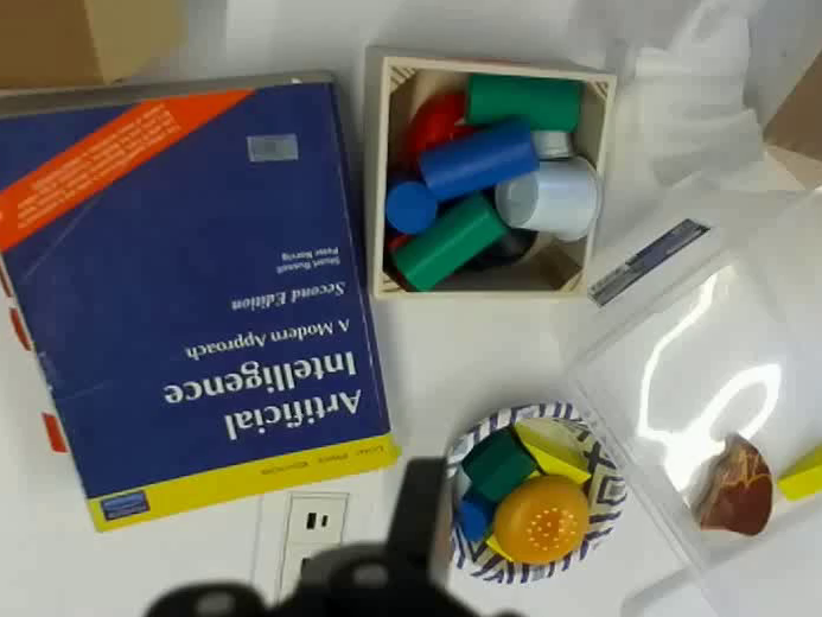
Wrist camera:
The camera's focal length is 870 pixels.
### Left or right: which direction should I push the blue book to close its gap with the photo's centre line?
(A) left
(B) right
(B)

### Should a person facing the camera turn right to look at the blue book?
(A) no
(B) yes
(B)

